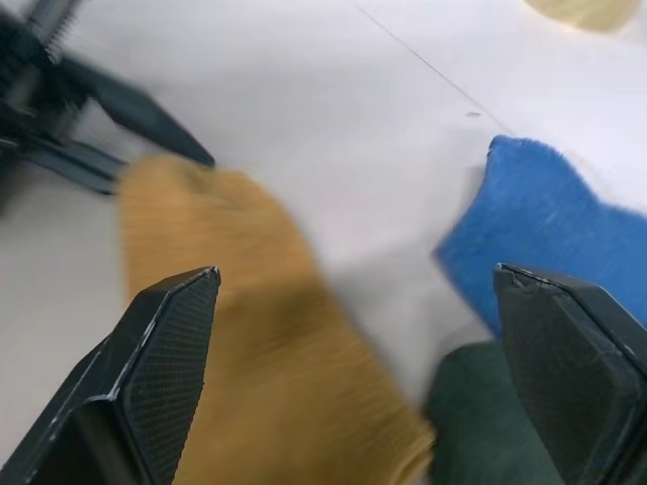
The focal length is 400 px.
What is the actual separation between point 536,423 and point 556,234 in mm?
133

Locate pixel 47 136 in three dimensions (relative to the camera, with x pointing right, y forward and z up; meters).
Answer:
(-0.116, 0.169, 0.045)

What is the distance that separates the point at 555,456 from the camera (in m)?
0.071

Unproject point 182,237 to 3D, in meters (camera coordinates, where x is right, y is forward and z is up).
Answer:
(-0.051, 0.150, 0.002)

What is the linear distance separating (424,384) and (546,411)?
81mm

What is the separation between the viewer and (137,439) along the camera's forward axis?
6.0 cm

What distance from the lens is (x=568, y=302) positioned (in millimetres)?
72

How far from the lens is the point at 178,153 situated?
0.560 feet

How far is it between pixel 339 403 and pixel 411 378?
3.8 centimetres

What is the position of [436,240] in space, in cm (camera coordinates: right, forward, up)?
(6.0, 20.2, 0.1)

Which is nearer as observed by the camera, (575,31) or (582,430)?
(582,430)

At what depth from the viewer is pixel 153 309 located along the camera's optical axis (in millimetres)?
71

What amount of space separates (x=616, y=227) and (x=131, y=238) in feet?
0.731

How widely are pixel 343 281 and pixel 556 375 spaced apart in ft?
0.360

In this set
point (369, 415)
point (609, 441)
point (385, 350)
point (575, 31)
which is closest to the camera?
point (609, 441)

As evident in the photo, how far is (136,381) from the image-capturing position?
61mm

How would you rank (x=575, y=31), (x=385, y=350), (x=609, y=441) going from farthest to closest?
(x=575, y=31) > (x=385, y=350) > (x=609, y=441)

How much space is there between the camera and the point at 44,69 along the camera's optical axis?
165 mm

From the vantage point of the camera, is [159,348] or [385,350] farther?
[385,350]

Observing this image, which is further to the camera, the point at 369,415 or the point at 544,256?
the point at 544,256

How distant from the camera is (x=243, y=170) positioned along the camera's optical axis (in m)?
0.207

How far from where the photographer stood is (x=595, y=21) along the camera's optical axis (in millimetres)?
389

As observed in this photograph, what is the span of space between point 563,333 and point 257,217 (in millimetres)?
125
